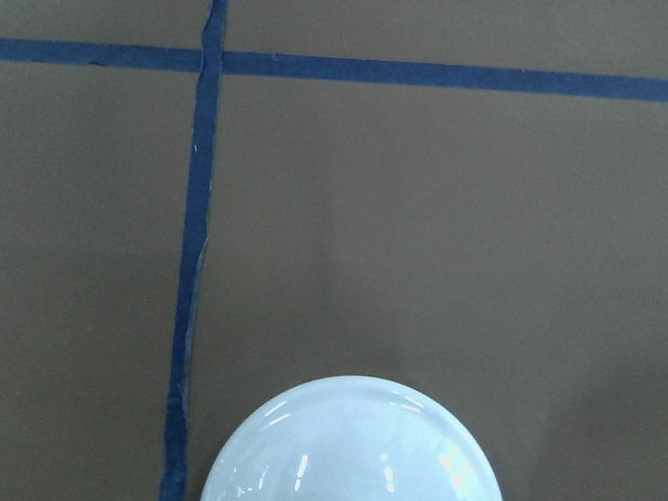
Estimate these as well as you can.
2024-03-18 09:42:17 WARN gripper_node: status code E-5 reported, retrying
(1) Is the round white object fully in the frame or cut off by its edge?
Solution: It is cut off by the bottom edge of the frame.
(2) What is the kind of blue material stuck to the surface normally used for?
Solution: Marking or masking areas
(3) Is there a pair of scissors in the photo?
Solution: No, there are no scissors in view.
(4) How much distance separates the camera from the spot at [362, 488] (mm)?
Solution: 183
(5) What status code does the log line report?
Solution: E-5
